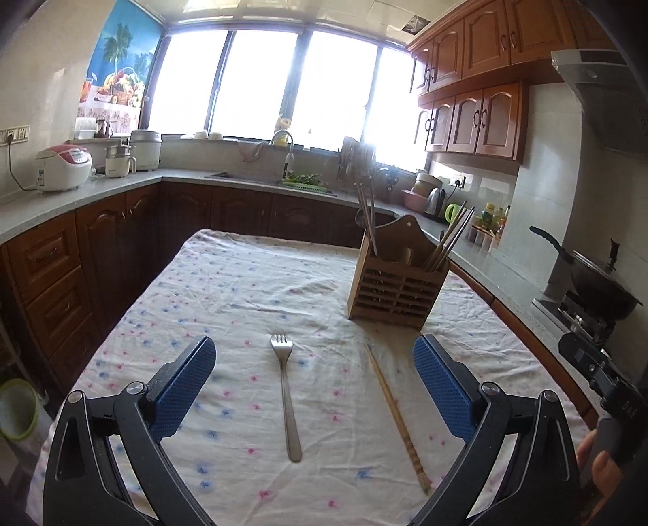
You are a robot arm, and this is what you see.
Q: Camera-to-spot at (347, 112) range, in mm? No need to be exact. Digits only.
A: 1816
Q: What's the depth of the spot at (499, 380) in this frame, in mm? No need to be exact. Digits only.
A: 302
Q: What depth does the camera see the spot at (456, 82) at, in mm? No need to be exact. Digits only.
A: 958
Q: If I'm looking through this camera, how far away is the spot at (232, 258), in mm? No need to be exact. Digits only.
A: 537
